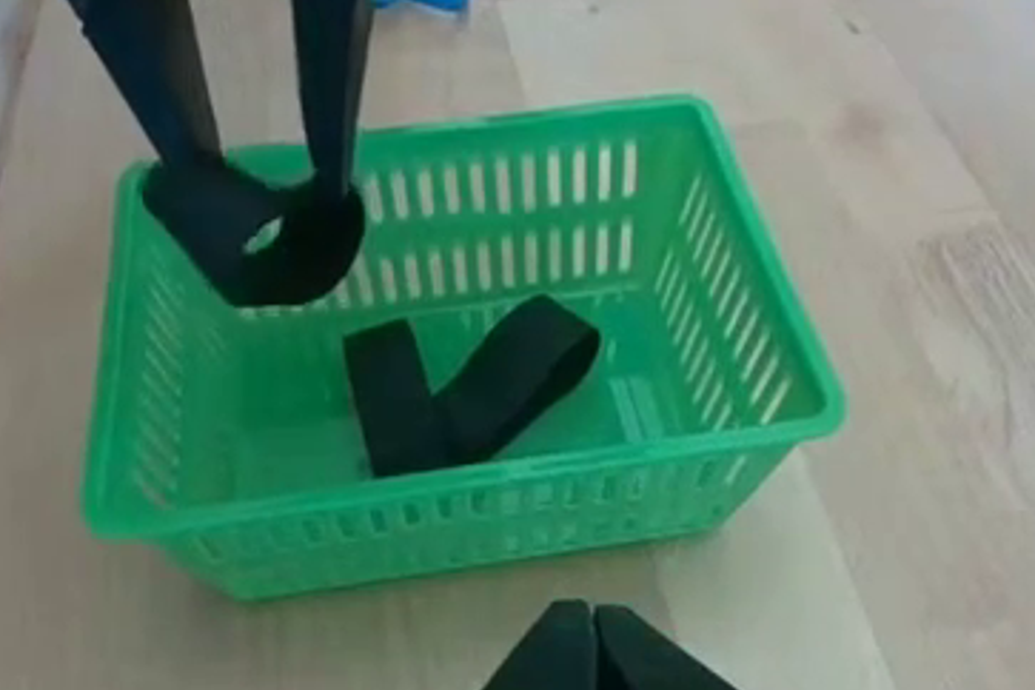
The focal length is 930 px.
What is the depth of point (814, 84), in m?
0.336
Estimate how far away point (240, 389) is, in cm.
25.9
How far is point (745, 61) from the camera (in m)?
0.345
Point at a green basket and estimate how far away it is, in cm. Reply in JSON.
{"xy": [665, 306], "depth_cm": 26.1}
